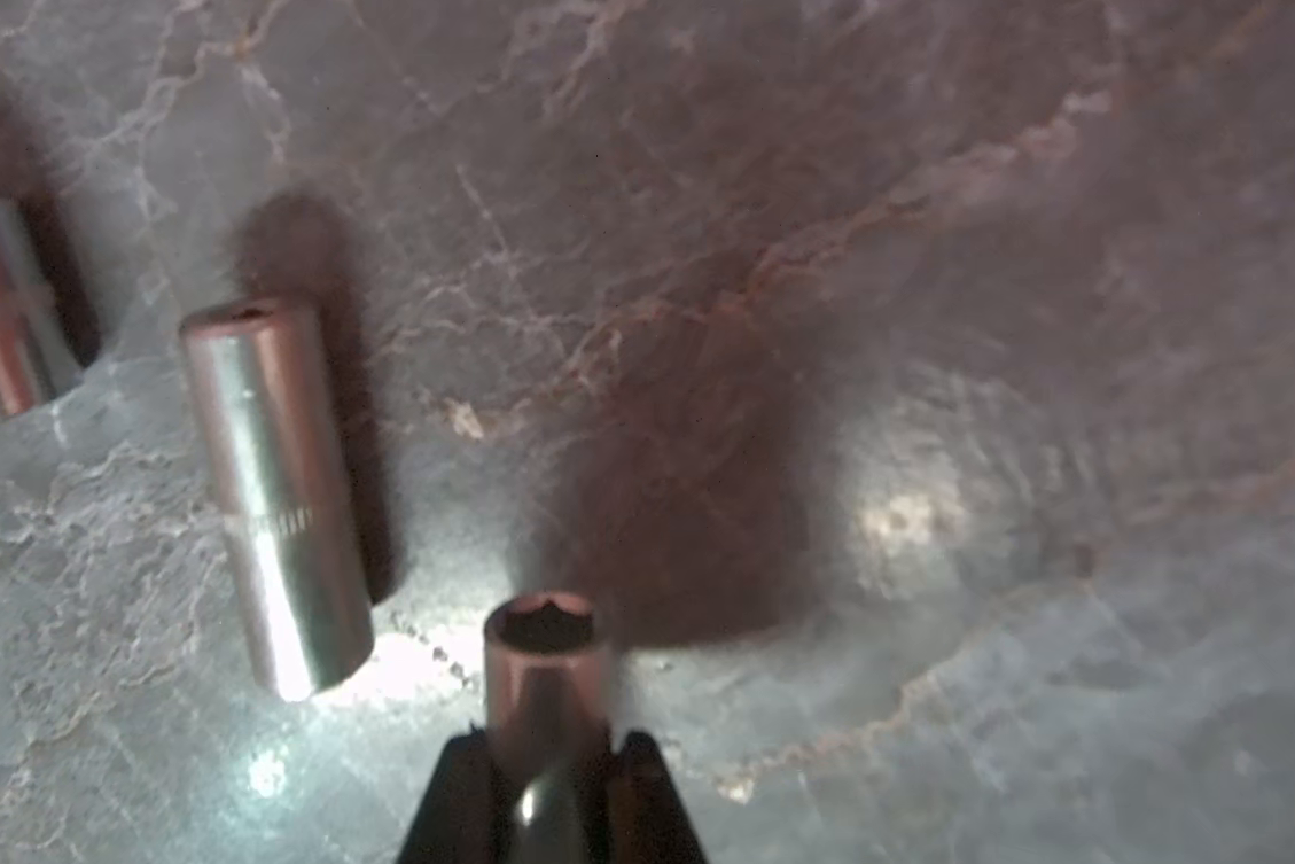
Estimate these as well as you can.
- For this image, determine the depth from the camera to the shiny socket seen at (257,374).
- 93 mm
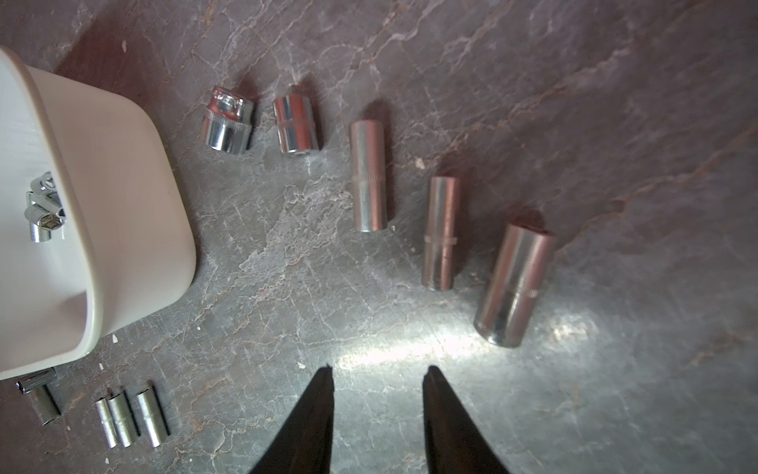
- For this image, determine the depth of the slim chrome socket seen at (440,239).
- 117 mm
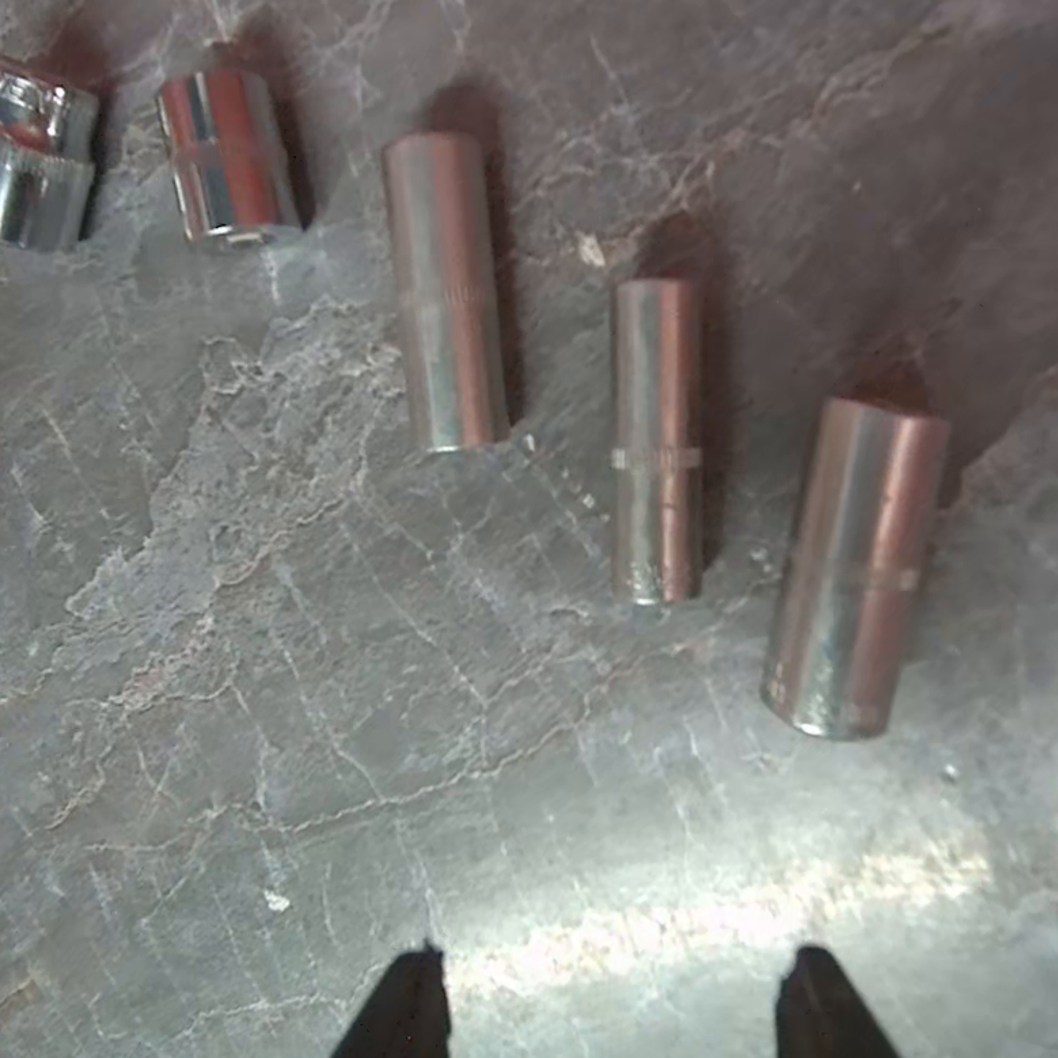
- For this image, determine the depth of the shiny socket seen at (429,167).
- 147 mm
